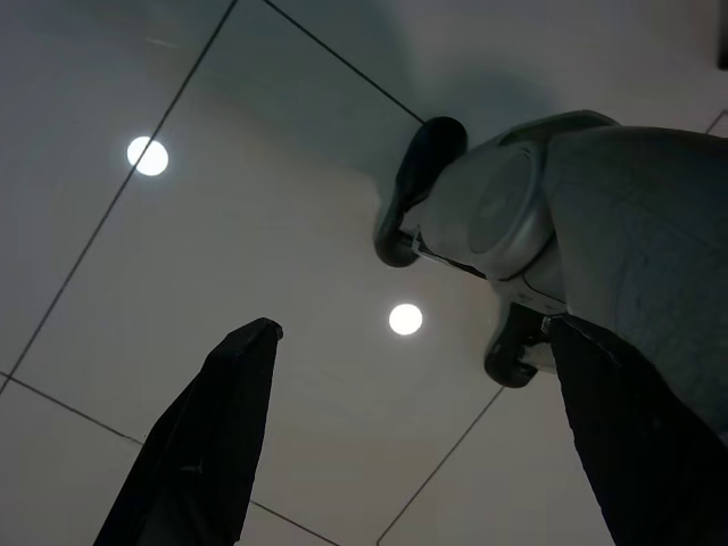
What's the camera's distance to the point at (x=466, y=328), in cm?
67 cm.

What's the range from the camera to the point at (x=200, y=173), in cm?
59 cm.

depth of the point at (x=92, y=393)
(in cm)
62 cm.

